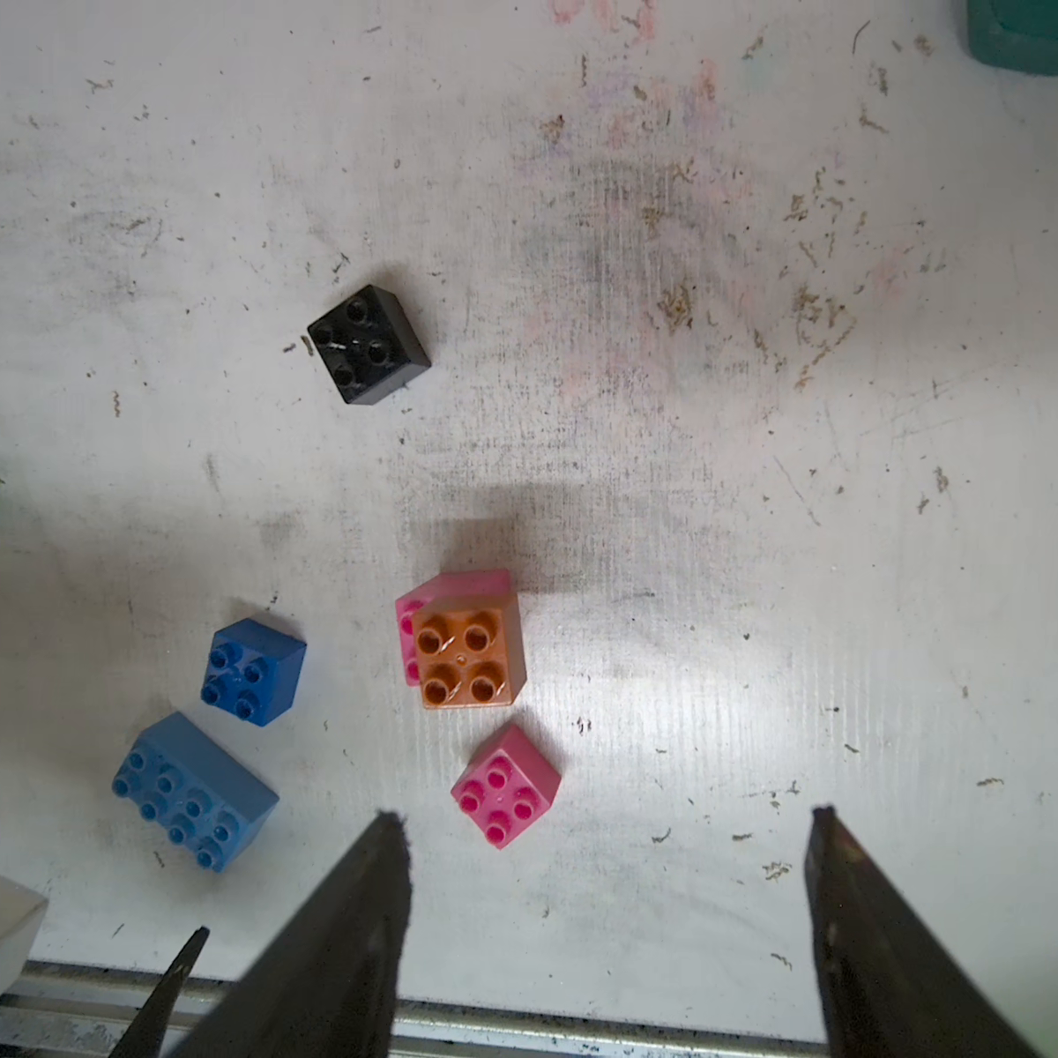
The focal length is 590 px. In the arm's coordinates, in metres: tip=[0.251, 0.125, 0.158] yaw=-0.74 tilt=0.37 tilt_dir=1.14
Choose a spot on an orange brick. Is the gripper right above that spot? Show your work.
Orange brick: pixel (466, 659)
Spot straight below the gripper: (655, 606)
Error right in the picture ~ -0.060 m
Error up in the picture ~ -0.004 m
Picture right, in the arm's axes = (cos(yaw), sin(yaw)) = (cos(-0.74), sin(-0.74)) = (0.738, -0.674)
Picture up, in the arm's axes = (-sin(yaw), cos(yaw)) = (0.674, 0.738)
Move = error right * picture right + error up * picture up = -0.060 * (0.738, -0.674) + (-0.004) * (0.674, 0.738) = (-0.047, 0.037) m
Target = tip + move = (0.251, 0.125) + (-0.047, 0.037) = (0.204, 0.162) m
Length of the move = sqrt((-0.047)**2 + 0.037**2) = 0.060 m
Lined up (within 0.02 m)? 0.060 >= 0.02, so no
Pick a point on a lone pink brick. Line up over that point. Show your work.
Lone pink brick: pixel (504, 782)
Spot straight below the gripper: (655, 606)
Error right in the picture ~ -0.059 m
Error up in the picture ~ -0.066 m
Picture right, in the arm's axes = (cos(yaw), sin(yaw)) = (cos(-0.74), sin(-0.74)) = (0.738, -0.674)
Picture up, in the arm's axes = (-sin(yaw), cos(yaw)) = (0.674, 0.738)
Move = error right * picture right + error up * picture up = -0.059 * (0.738, -0.674) + (-0.066) * (0.674, 0.738) = (-0.088, -0.009) m
Target = tip + move = (0.251, 0.125) + (-0.088, -0.009) = (0.163, 0.116) m
Length of the move = sqrt((-0.088)**2 + (-0.009)**2) = 0.088 m
Lined up already (within 0.02 m)? 0.088 >= 0.02, so no
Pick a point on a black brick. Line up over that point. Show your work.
Black brick: pixel (370, 345)
Spot straight below the gripper: (655, 606)
Error right in the picture ~ -0.108 m
Error up in the picture ~ 0.096 m
Picture right, in the arm's axes = (cos(yaw), sin(yaw)) = (cos(-0.74), sin(-0.74)) = (0.738, -0.674)
Picture up, in the arm's axes = (-sin(yaw), cos(yaw)) = (0.674, 0.738)
Move = error right * picture right + error up * picture up = -0.108 * (0.738, -0.674) + 0.096 * (0.674, 0.738) = (-0.015, 0.144) m
Target = tip + move = (0.251, 0.125) + (-0.015, 0.144) = (0.236, 0.269) m
Length of the move = sqrt((-0.015)**2 + 0.144**2) = 0.145 m
Lined up already (within 0.02 m)? 0.145 >= 0.02, so no
